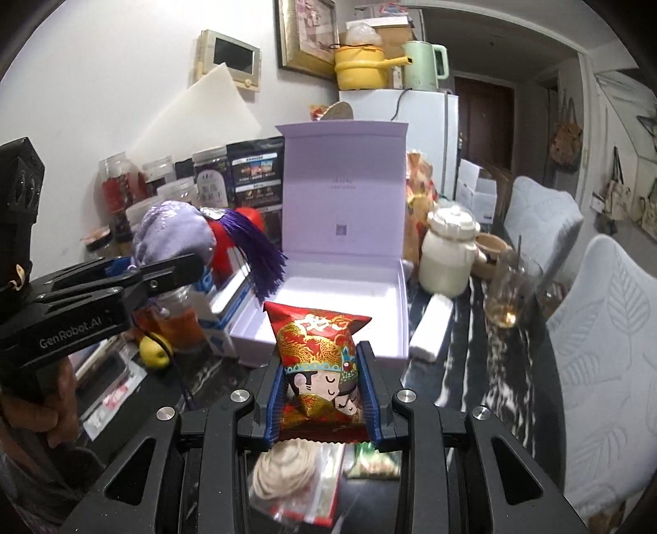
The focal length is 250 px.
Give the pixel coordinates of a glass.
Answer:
(509, 296)

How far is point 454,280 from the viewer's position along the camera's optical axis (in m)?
0.39

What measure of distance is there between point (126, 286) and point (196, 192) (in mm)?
282

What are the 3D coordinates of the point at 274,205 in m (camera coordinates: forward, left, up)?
(0.463, 0.094, 0.143)

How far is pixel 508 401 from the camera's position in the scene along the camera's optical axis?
240mm

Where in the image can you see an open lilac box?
(341, 304)

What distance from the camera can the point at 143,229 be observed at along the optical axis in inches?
5.31

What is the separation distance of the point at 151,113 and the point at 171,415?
554mm

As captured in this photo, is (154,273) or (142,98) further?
(142,98)

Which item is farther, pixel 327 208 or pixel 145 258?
pixel 327 208

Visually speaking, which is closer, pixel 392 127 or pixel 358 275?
pixel 392 127

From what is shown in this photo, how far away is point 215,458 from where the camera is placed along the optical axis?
0.157ft

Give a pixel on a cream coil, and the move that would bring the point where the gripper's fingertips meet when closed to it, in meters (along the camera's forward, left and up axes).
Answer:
(283, 468), offset (0.061, 0.038, -0.142)

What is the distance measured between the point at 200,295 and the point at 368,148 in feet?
1.17

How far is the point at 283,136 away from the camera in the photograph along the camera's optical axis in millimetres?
425

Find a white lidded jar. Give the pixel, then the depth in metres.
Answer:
(448, 255), 0.368 metres

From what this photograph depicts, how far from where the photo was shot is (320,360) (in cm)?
9.3

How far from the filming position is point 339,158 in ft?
1.35

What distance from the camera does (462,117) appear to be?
2.66 metres

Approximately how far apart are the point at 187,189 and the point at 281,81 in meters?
0.65

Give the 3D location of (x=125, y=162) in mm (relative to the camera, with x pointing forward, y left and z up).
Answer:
(304, 343, 205)
